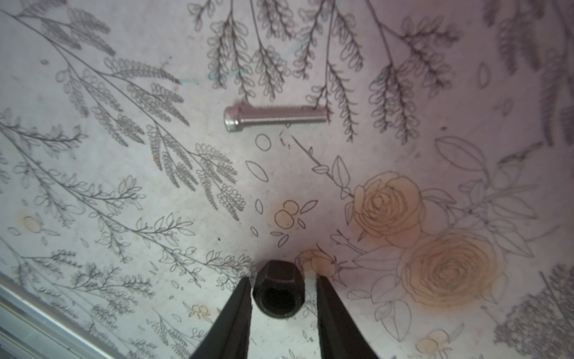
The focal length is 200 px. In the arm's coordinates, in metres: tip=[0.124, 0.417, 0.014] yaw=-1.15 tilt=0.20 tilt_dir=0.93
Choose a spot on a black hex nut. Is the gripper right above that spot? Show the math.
Black hex nut: pixel (278, 293)
Where the gripper would land: (284, 291)
Offset right in the picture ≈ -0.003 m
Offset up in the picture ≈ 0.003 m
Picture right, in the arm's axes = (cos(yaw), sin(yaw)) = (cos(-1.15), sin(-1.15)) = (0.408, -0.913)
Picture up, in the arm's axes = (-sin(yaw), cos(yaw)) = (0.913, 0.408)
Move = offset right · picture right + offset up · picture up = -0.003 · (0.408, -0.913) + 0.003 · (0.913, 0.408) = (0.002, 0.004) m
Target = tip + move = (0.124, 0.417) + (0.002, 0.004) = (0.126, 0.421) m
Length of the move = √(0.002² + 0.004²) = 0.004 m
Lined up (within 0.02 m)? 0.004 < 0.02, so yes
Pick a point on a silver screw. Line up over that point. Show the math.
Silver screw: pixel (274, 116)
Where the gripper would land: (284, 291)
Offset right in the picture ≈ -0.005 m
Offset up in the picture ≈ 0.075 m
Picture right, in the arm's axes = (cos(yaw), sin(yaw)) = (cos(-1.15), sin(-1.15)) = (0.408, -0.913)
Picture up, in the arm's axes = (-sin(yaw), cos(yaw)) = (0.913, 0.408)
Move = offset right · picture right + offset up · picture up = -0.005 · (0.408, -0.913) + 0.075 · (0.913, 0.408) = (0.066, 0.035) m
Target = tip + move = (0.124, 0.417) + (0.066, 0.035) = (0.190, 0.452) m
Length of the move = √(0.066² + 0.035²) = 0.075 m
Already lined up (within 0.02 m)? 0.075 ≥ 0.02, so no
